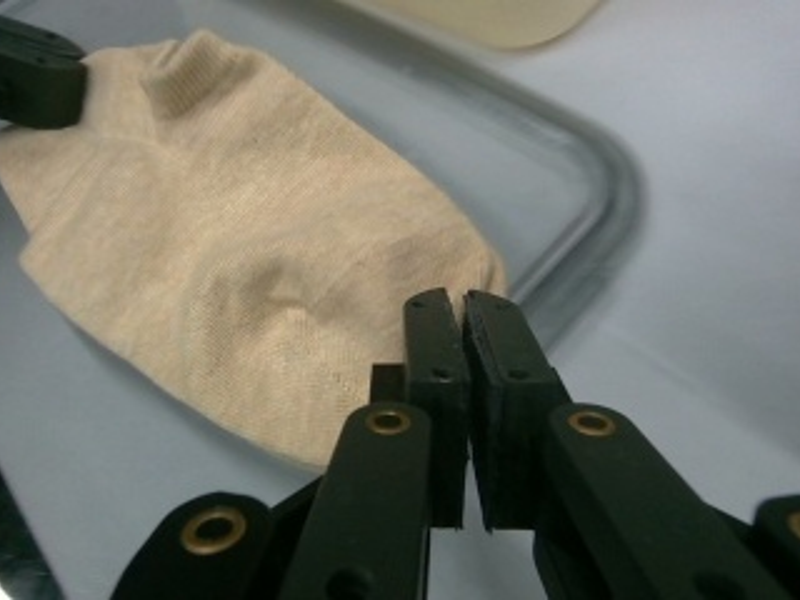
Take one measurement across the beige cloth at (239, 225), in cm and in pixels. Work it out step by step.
Real size ≈ 8.0 cm
Opposite edges: (131, 361), (333, 109)
Size in pixels = √((333 - 131)² + (361 - 109)²) = 323 px
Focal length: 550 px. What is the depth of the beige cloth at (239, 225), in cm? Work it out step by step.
Distance = focal length × real size / size in pixels = 550 × 8.0 / 323 = 13.6 cm
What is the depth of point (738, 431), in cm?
10.9
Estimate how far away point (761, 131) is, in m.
0.144
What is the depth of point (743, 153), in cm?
14.2
